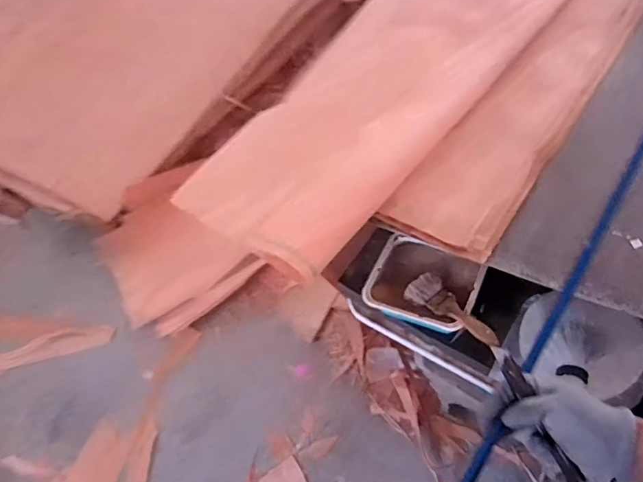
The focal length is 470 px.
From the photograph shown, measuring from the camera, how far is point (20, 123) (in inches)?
92.27

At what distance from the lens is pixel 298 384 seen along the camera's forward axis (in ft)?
4.79

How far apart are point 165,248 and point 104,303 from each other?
17.64 inches

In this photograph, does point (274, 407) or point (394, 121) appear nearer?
point (394, 121)

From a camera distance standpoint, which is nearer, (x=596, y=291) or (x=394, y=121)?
(x=596, y=291)

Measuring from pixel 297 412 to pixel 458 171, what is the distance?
0.96 meters

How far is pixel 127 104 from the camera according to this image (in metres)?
2.28

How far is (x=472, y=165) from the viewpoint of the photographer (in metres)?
0.75

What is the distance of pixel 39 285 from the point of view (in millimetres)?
2069

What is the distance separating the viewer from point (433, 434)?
3.987 feet

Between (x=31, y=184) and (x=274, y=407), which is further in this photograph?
(x=31, y=184)

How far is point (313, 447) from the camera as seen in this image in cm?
132.8

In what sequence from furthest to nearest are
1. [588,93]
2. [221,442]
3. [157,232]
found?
1. [157,232]
2. [221,442]
3. [588,93]

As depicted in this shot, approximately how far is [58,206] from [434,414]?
59.84 inches

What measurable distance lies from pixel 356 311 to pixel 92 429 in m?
1.14

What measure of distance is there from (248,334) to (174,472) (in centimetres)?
47.0

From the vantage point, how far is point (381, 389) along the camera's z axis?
4.441 feet

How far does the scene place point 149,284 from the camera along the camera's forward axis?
68.26 inches

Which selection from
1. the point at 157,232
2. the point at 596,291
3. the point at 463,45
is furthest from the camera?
the point at 157,232

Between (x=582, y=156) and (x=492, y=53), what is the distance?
0.28 meters

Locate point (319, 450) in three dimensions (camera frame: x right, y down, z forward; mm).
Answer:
(-5, 615, 1319)

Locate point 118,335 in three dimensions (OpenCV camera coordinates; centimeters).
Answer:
(-69.3, 33.9, 172.7)

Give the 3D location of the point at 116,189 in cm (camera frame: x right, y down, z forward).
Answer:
(-70.1, -16.7, 181.0)
